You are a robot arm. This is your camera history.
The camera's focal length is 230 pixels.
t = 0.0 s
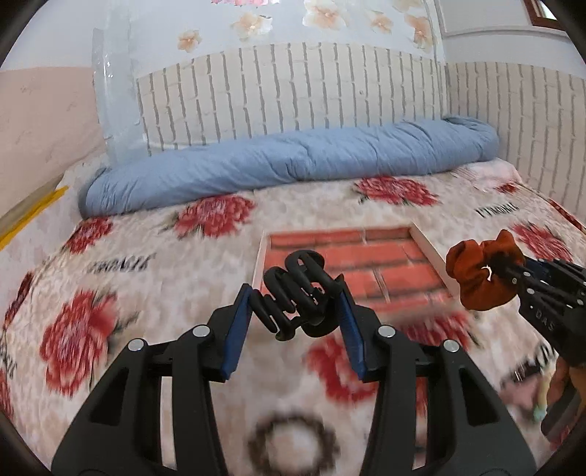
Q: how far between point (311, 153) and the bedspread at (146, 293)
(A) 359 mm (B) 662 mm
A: (B) 662 mm
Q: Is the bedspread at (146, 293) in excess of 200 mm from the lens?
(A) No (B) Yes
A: (B) Yes
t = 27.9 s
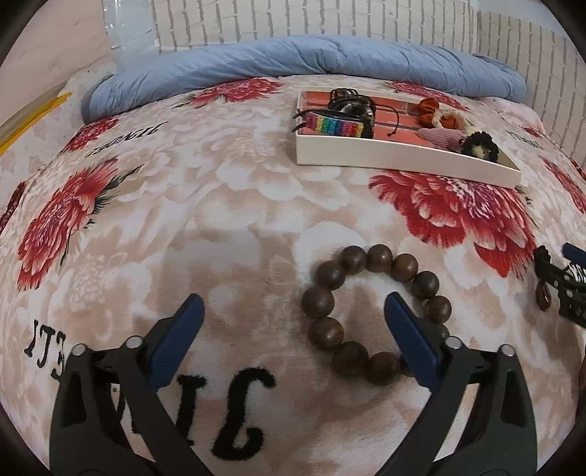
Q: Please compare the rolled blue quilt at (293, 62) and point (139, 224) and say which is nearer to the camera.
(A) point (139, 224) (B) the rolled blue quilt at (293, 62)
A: (A) point (139, 224)
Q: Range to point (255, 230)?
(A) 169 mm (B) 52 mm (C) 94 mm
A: (A) 169 mm
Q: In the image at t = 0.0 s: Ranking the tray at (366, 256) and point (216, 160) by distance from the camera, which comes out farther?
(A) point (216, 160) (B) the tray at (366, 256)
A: (A) point (216, 160)
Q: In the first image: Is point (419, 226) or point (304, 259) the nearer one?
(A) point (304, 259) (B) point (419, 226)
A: (A) point (304, 259)
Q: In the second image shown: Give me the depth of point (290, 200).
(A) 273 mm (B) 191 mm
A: (B) 191 mm
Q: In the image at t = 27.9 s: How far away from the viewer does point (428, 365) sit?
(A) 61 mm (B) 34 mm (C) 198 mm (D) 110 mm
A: (A) 61 mm
